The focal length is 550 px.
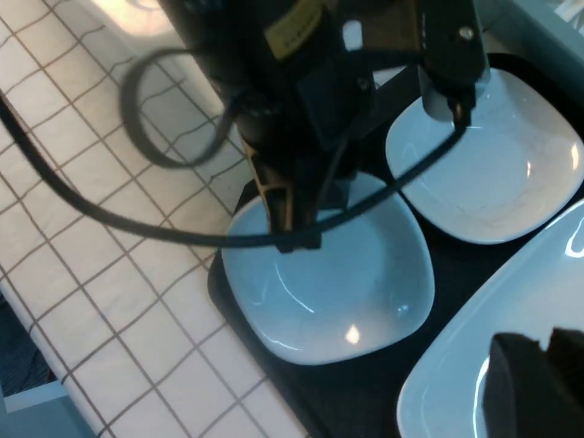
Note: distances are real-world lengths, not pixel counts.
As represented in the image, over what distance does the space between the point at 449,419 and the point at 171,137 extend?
30.0cm

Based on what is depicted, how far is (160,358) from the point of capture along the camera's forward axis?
1.283ft

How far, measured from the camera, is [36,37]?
0.517m

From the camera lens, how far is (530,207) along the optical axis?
1.235 ft

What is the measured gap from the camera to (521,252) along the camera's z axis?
36.5 cm

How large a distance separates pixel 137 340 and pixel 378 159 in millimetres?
219

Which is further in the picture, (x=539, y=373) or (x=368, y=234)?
(x=368, y=234)

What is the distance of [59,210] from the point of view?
0.450 meters

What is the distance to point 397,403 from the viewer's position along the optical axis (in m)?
0.342

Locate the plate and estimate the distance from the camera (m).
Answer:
(573, 274), 0.365 m

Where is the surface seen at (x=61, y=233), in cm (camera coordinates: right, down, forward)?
(-17.6, 1.2, 44.2)

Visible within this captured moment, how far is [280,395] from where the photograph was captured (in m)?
0.369

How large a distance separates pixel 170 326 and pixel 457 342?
0.200 metres

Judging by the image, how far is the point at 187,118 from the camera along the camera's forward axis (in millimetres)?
464

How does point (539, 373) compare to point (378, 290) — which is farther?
point (378, 290)

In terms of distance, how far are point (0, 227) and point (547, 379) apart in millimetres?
453

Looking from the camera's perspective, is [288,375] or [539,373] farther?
[288,375]

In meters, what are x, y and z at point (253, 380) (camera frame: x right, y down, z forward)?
(-0.026, 0.110, 0.376)
